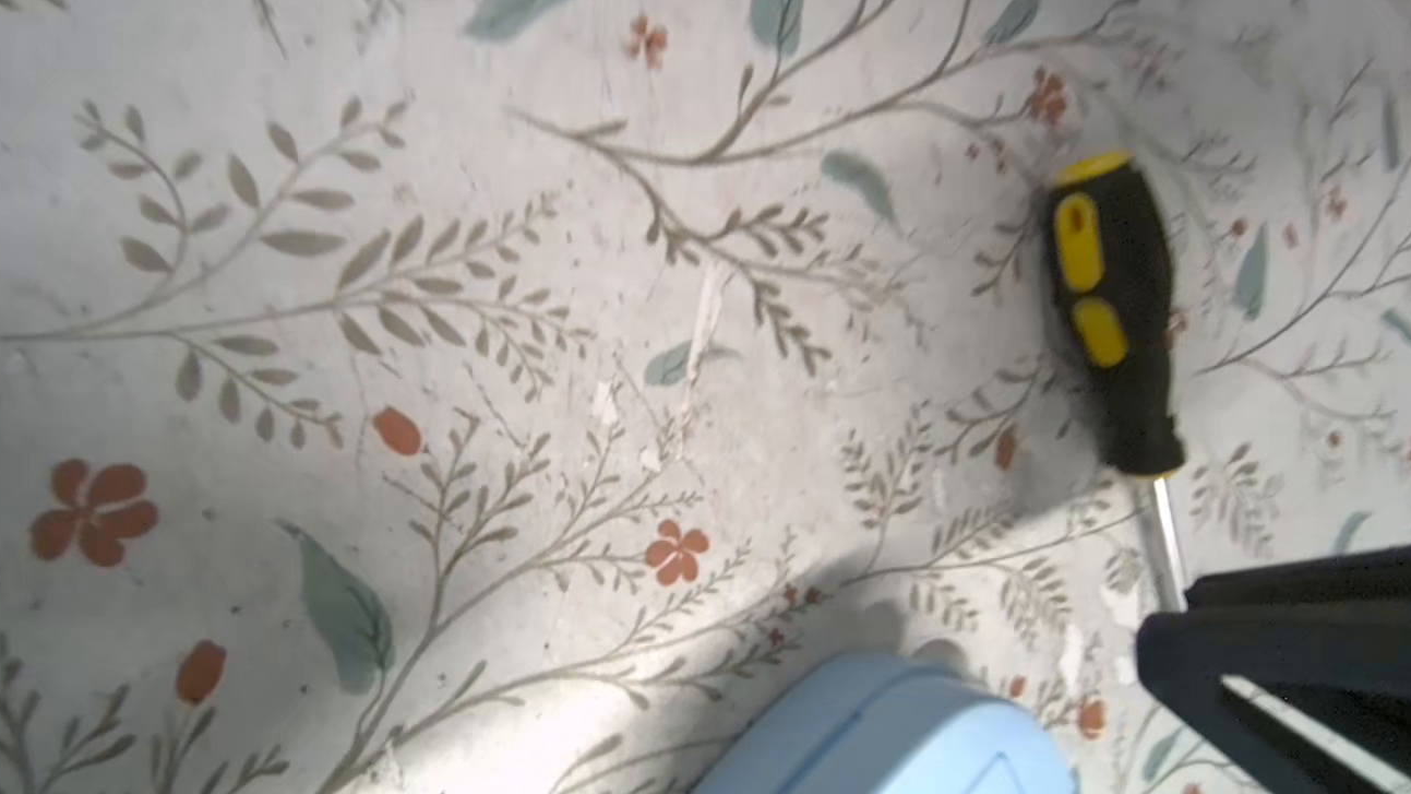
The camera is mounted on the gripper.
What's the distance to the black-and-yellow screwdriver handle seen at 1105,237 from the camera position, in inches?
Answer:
7.1 inches
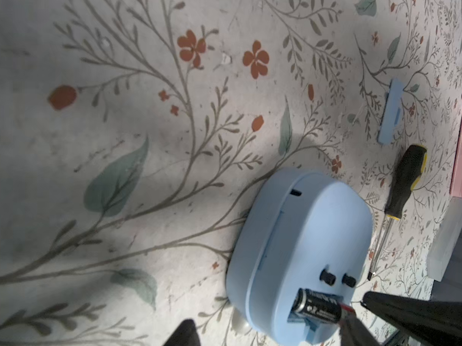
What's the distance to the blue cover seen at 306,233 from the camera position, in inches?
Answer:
4.7 inches
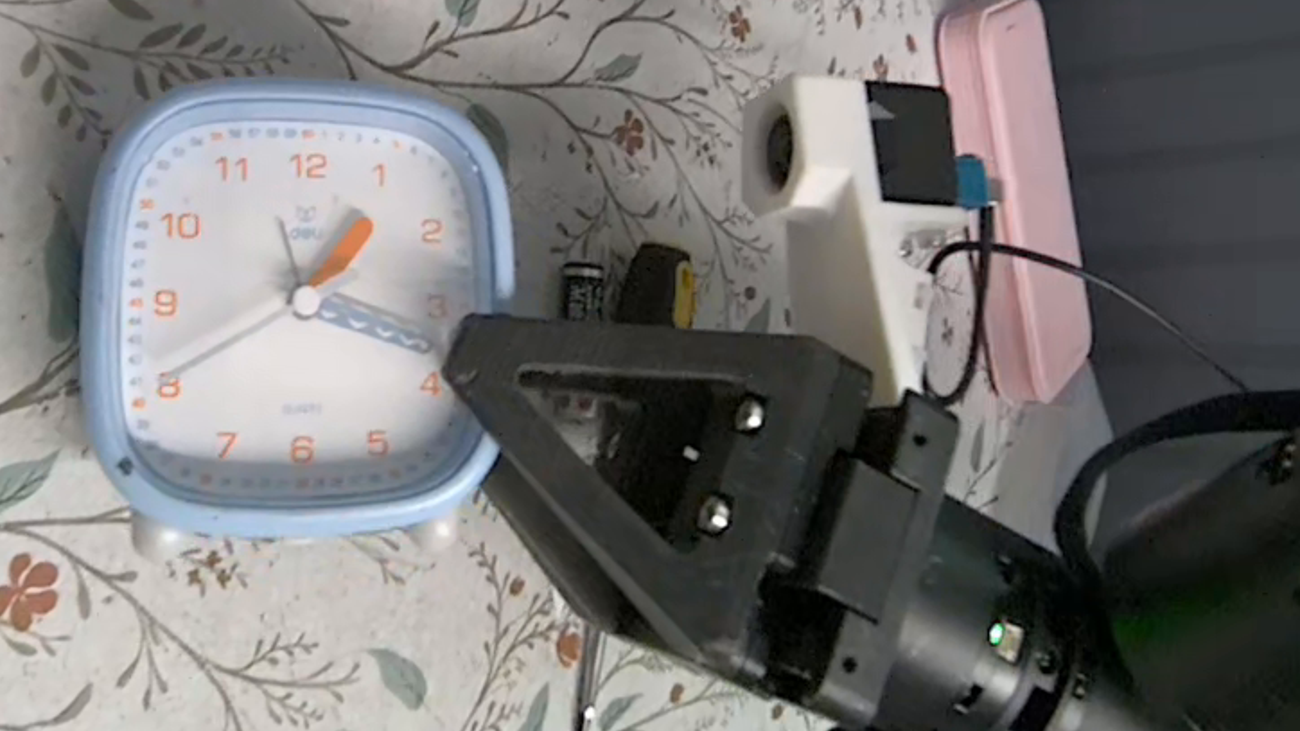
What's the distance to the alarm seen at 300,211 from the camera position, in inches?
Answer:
9.9 inches
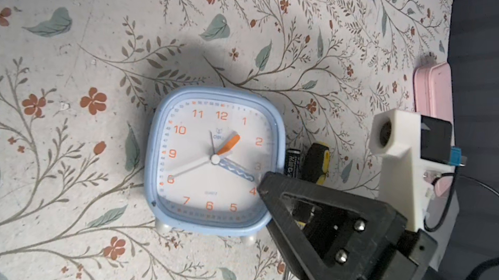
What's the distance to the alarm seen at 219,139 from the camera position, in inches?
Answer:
9.0 inches
